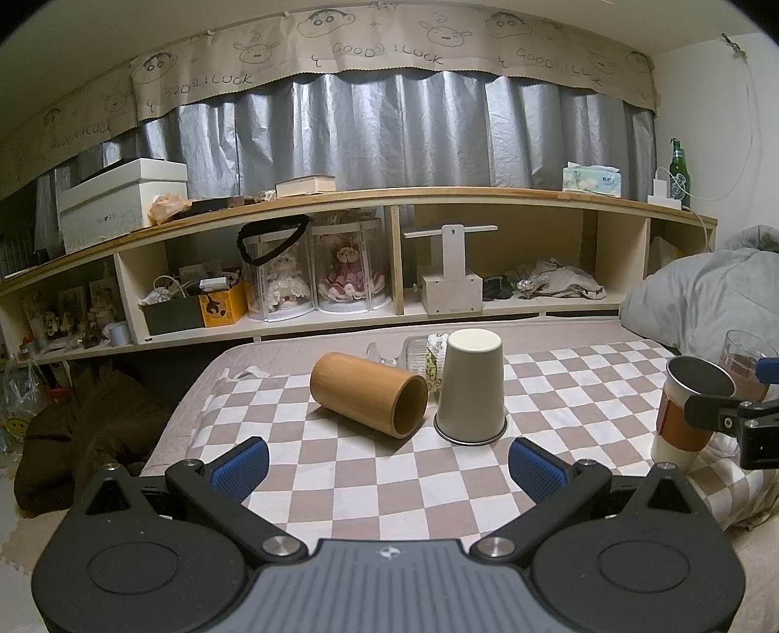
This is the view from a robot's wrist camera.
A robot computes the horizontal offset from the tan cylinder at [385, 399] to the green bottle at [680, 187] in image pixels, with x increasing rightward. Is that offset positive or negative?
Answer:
positive
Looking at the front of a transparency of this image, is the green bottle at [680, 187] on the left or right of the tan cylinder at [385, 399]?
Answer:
right
